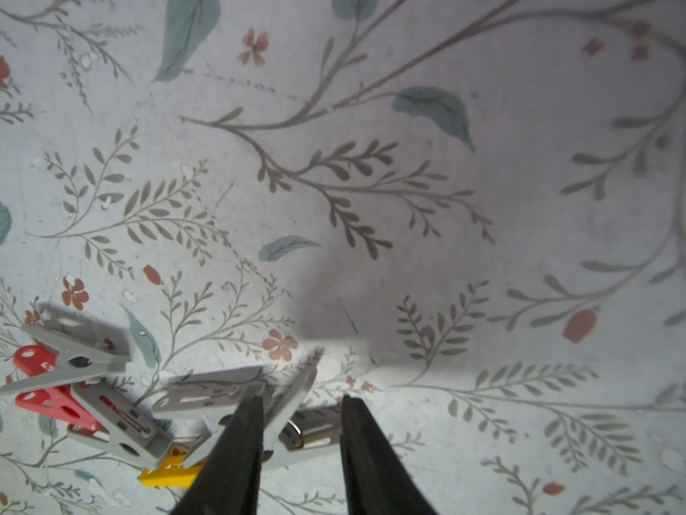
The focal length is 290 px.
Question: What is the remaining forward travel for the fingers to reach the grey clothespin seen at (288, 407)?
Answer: ~1.4 centimetres

